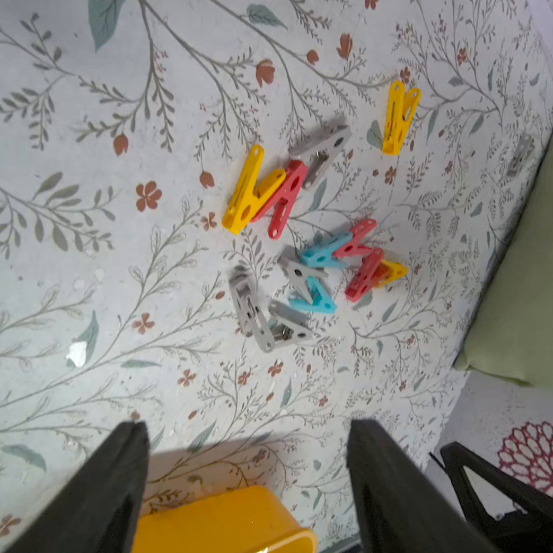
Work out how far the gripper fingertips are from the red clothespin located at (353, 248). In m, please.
0.245

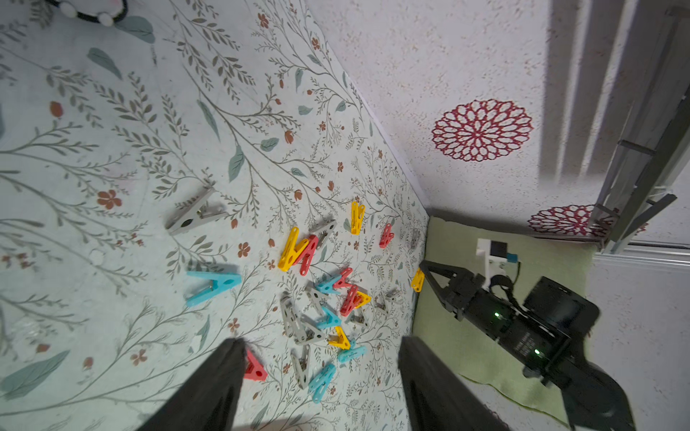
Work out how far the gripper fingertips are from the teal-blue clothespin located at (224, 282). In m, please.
0.187

